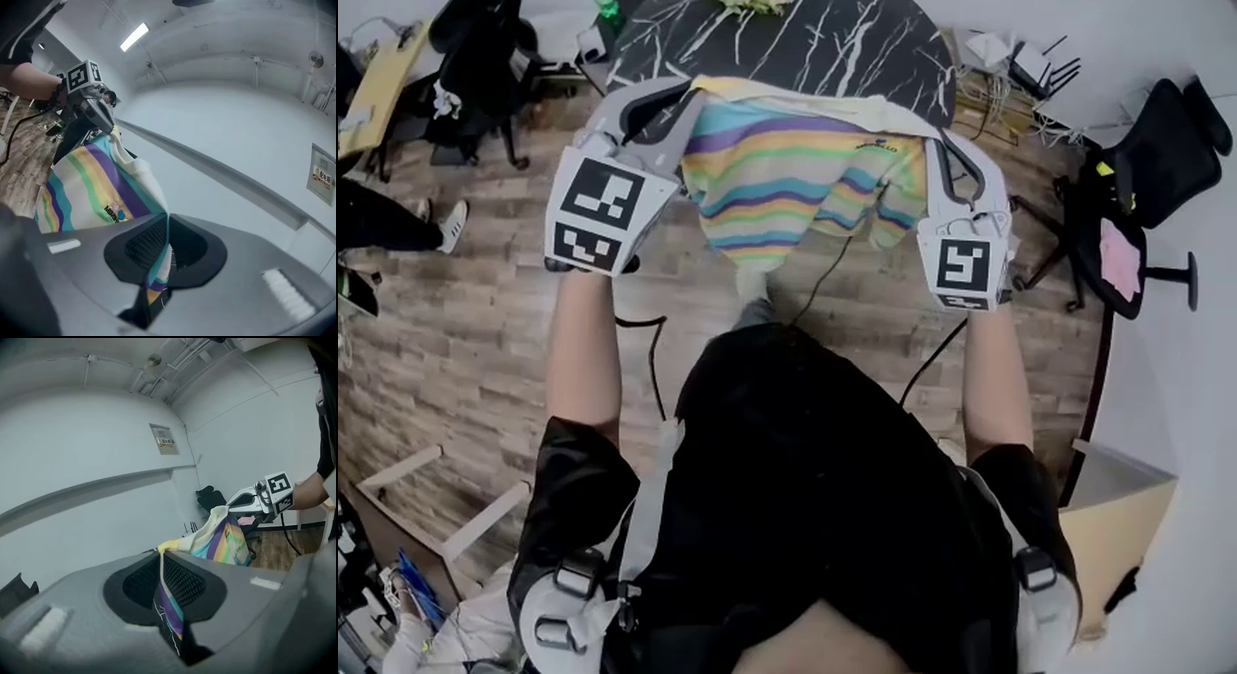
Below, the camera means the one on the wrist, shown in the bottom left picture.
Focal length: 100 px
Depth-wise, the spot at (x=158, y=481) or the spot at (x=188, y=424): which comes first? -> spot at (x=158, y=481)
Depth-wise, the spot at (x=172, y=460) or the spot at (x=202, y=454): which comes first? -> spot at (x=172, y=460)
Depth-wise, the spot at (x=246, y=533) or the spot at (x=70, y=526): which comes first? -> spot at (x=70, y=526)
